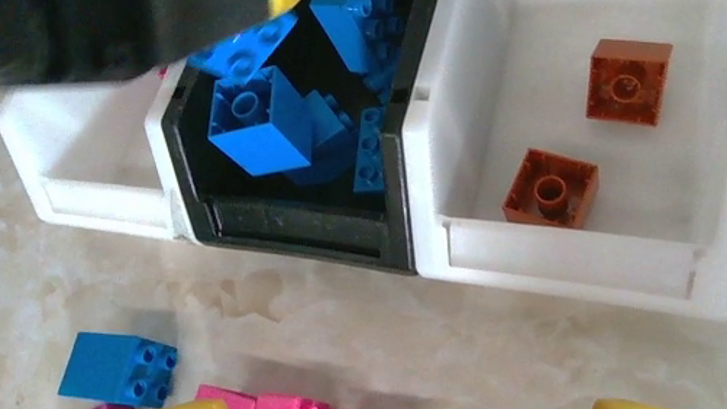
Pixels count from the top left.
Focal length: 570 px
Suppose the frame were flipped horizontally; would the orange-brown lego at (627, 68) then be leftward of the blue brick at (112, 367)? yes
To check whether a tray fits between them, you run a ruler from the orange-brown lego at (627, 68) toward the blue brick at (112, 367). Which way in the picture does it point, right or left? left
